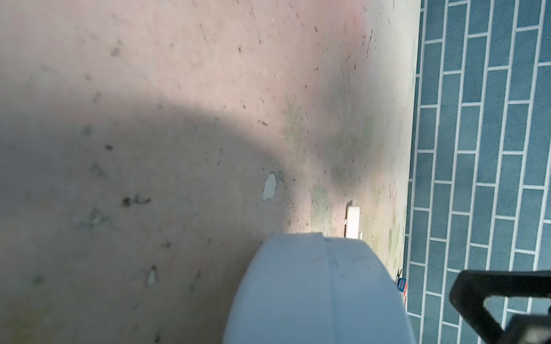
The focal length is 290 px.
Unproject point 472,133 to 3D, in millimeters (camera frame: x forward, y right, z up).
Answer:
(562, 421, 76)

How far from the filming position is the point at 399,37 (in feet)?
1.229

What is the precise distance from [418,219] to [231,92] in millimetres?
653

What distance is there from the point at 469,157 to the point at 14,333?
692mm

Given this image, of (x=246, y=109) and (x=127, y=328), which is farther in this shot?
(x=246, y=109)

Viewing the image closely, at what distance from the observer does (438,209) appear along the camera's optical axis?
0.608 m

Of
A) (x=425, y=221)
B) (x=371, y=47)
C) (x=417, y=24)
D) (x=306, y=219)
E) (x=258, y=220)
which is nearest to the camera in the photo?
(x=258, y=220)

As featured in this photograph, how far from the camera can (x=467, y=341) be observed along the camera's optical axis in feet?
1.930

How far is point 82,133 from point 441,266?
725mm

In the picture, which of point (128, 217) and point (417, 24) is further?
point (417, 24)

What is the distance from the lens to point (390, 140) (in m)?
0.374

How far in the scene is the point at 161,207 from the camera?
84 mm

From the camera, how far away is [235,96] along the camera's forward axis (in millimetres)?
107

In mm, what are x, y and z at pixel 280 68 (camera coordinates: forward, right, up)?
(131, 3, 42)

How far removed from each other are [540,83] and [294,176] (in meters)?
0.625

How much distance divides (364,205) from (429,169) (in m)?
0.435

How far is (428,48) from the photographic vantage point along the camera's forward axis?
0.603 meters

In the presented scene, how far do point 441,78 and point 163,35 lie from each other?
0.661m

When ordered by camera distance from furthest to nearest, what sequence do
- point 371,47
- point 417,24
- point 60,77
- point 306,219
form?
1. point 417,24
2. point 371,47
3. point 306,219
4. point 60,77

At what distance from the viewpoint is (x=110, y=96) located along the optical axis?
0.072 metres

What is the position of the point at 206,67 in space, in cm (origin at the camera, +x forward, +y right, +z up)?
(9.5, -2.1, 3.0)

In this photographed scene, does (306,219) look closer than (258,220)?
No

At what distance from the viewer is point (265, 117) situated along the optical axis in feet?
0.404
